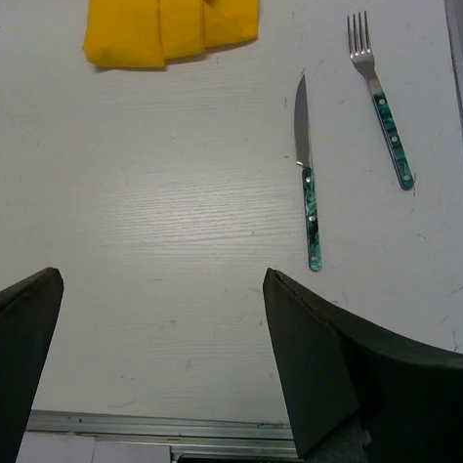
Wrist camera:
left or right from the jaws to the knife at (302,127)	right
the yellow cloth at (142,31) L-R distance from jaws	0.043 m to the left
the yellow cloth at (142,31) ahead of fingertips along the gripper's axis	0.426 m
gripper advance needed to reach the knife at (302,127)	0.304 m
